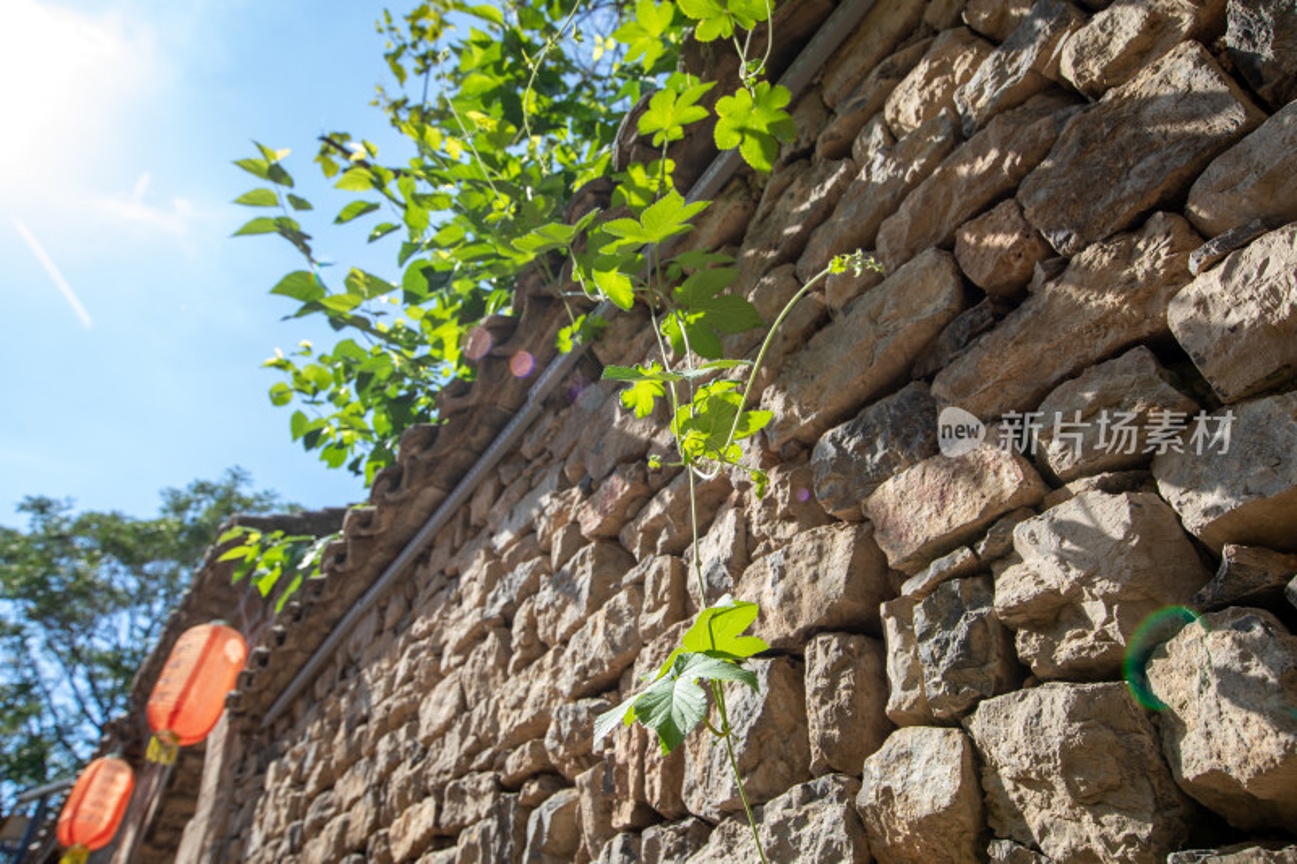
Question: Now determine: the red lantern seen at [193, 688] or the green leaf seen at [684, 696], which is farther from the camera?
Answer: red lantern

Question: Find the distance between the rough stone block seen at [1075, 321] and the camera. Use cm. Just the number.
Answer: 98.4

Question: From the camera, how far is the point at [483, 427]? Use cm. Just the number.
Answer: 231.1

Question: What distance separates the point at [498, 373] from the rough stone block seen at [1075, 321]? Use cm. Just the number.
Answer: 143.6

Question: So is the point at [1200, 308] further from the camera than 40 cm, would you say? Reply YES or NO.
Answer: YES

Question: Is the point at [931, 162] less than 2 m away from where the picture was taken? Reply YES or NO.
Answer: YES

